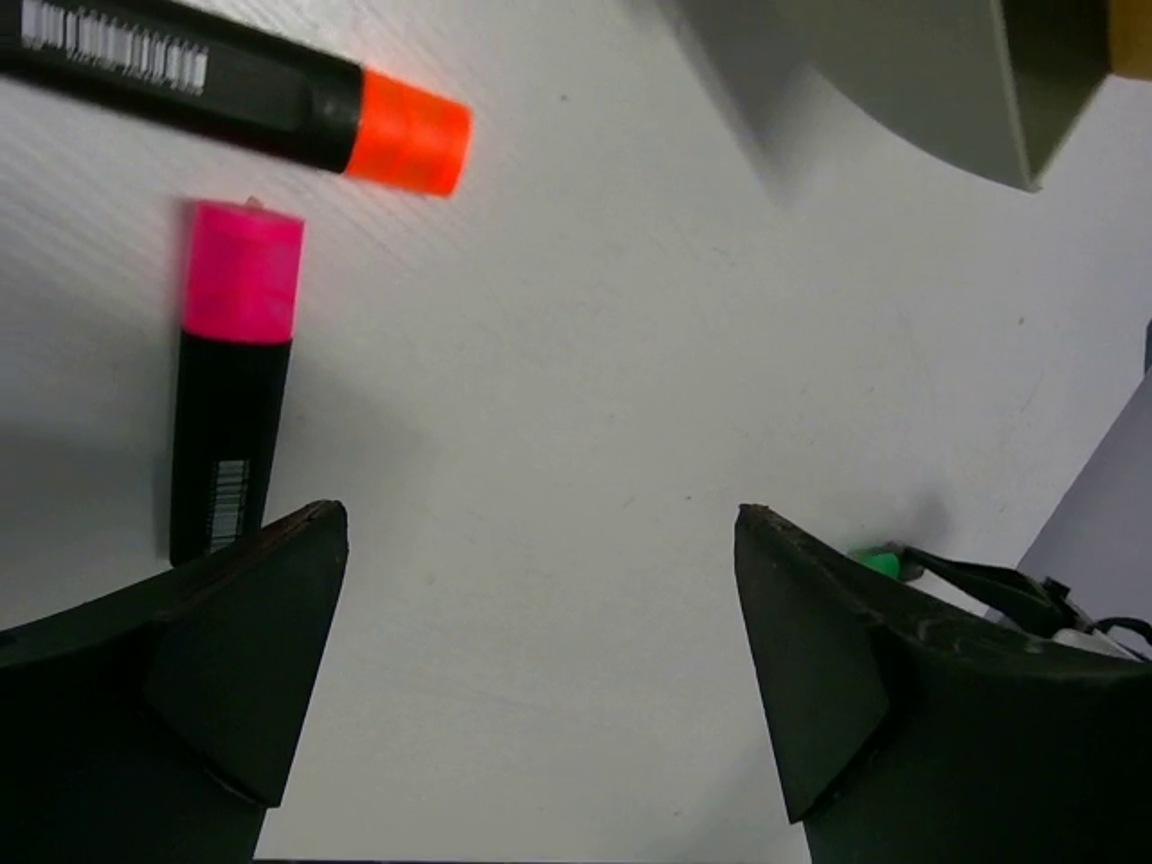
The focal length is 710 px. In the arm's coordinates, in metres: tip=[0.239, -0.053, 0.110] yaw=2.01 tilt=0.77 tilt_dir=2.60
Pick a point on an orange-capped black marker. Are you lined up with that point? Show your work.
Orange-capped black marker: pixel (173, 63)
Going straight down, the gripper lands at: (347, 375)
Gap right in the image ~ -0.031 m
Gap up in the image ~ 0.086 m
Image right, in the arm's axes = (cos(yaw), sin(yaw)) = (cos(2.01), sin(2.01)) = (-0.425, 0.905)
Image up, in the arm's axes = (-sin(yaw), cos(yaw)) = (-0.905, -0.425)
Move = gap right * image right + gap up * image up = -0.031 * (-0.425, 0.905) + 0.086 * (-0.905, -0.425) = (-0.065, -0.065) m
Goal = tip + move = (0.239, -0.053) + (-0.065, -0.065) = (0.174, -0.118) m
Distance to move = sqrt((-0.065)**2 + (-0.065)**2) = 0.092 m
Lined up (within 0.02 m)? 0.092 >= 0.02, so no
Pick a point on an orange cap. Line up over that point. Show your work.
Orange cap: pixel (414, 134)
Going straight down, the gripper lands at: (347, 375)
Gap right in the image ~ 0.022 m
Gap up in the image ~ 0.069 m
Image right, in the arm's axes = (cos(yaw), sin(yaw)) = (cos(2.01), sin(2.01)) = (-0.425, 0.905)
Image up, in the arm's axes = (-sin(yaw), cos(yaw)) = (-0.905, -0.425)
Move = gap right * image right + gap up * image up = 0.022 * (-0.425, 0.905) + 0.069 * (-0.905, -0.425) = (-0.072, -0.009) m
Goal = tip + move = (0.239, -0.053) + (-0.072, -0.009) = (0.167, -0.062) m
Distance to move = sqrt((-0.072)**2 + (-0.009)**2) = 0.073 m
Lined up before the move (within 0.02 m)? 0.073 >= 0.02, so no
